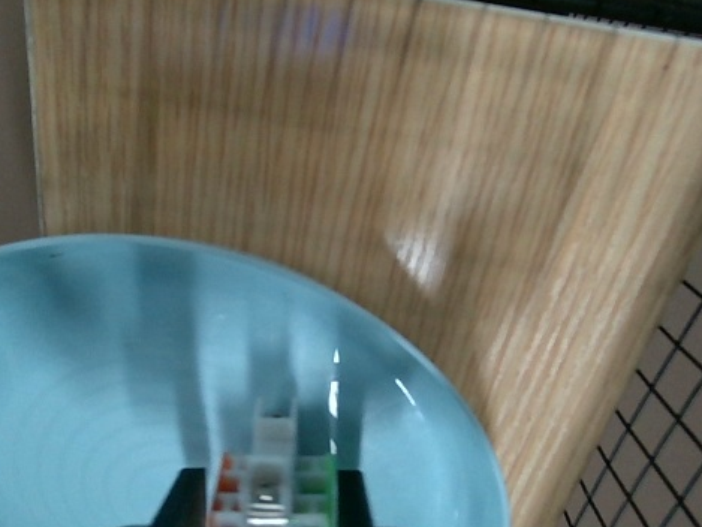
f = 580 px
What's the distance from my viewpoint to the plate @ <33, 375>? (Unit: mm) 150 millimetres
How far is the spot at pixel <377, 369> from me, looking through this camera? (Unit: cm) 14.4 centimetres
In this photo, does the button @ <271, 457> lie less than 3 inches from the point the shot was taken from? No
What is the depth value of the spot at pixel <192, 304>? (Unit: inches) 5.4 inches
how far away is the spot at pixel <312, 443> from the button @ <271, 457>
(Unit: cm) 2.5 centimetres
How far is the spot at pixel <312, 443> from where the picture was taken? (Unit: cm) 15.7 centimetres
